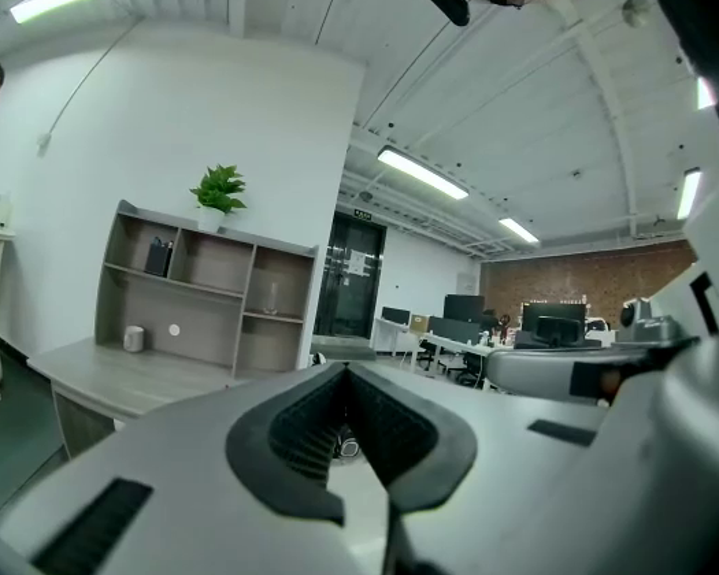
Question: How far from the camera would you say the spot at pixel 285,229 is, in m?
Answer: Close to 0.903 m.

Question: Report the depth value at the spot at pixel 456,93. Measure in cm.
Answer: I'd estimate 124.3 cm.

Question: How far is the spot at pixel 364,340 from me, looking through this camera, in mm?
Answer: Around 4086 mm.

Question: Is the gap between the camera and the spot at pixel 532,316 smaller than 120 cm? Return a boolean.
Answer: false

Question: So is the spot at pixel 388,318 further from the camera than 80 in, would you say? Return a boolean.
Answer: true

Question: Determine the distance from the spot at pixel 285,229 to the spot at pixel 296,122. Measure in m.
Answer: approx 0.627 m

